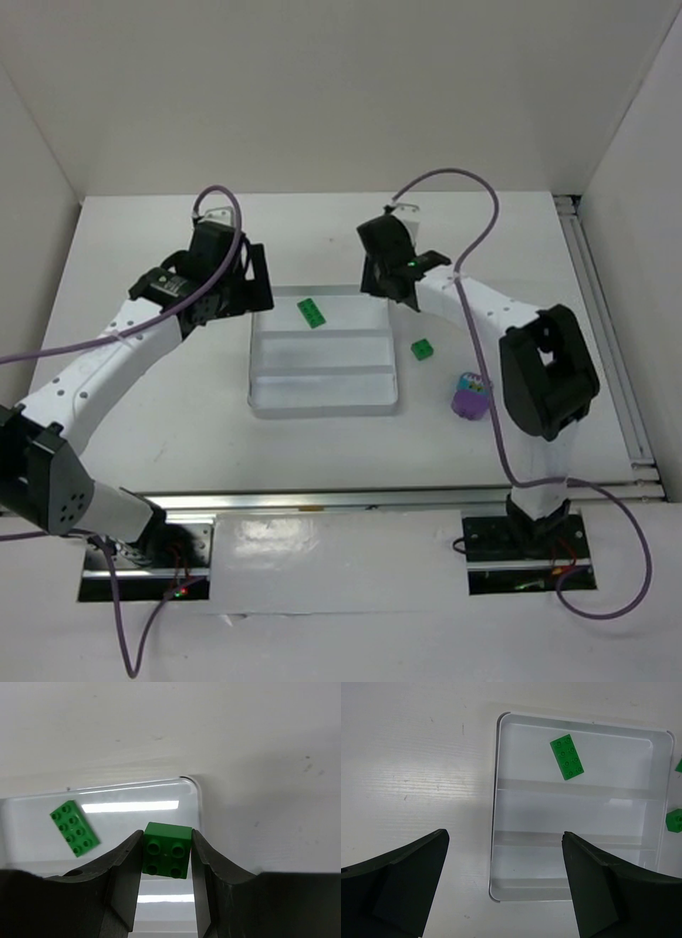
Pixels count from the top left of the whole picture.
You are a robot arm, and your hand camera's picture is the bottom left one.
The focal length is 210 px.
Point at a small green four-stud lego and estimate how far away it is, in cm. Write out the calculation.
Position in the image: (168, 850)
Endpoints: (163, 876), (169, 824)
Apparent size = √((169 − 163)² + (876 − 824)²) = 52 px
Actual size ≈ 3.4 cm
Distance from the camera = focal length × actual size / apparent size = 210 × 3.4 / 52 = 13.7 cm
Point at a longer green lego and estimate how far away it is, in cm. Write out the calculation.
Position in the image: (74, 829)
Endpoints: (60, 805), (89, 850)
Apparent size = √((89 − 60)² + (850 − 805)²) = 54 px
Actual size ≈ 6.3 cm
Distance from the camera = focal length × actual size / apparent size = 210 × 6.3 / 54 = 24.5 cm
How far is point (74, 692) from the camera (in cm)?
25.2
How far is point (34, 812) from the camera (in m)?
0.266
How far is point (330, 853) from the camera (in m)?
0.226
